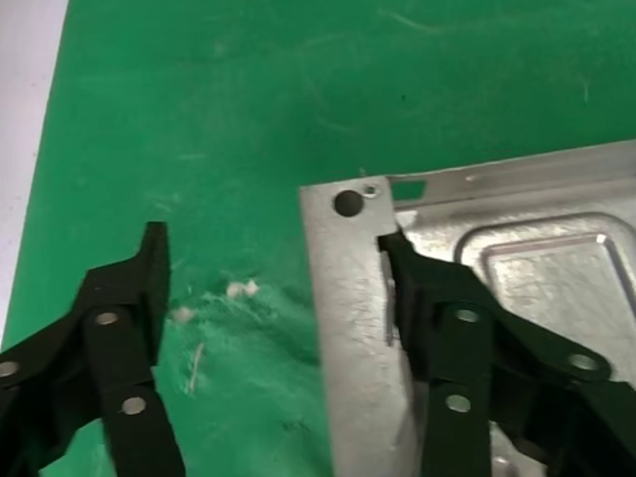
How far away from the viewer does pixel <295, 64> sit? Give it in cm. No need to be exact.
around 24 centimetres
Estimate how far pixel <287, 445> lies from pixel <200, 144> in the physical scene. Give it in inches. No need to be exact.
around 5 inches
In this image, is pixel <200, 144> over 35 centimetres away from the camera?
nope
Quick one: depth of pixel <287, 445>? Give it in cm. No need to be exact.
around 20 centimetres
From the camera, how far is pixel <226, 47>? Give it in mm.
around 249 millimetres
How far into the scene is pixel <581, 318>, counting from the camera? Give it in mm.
around 187 millimetres
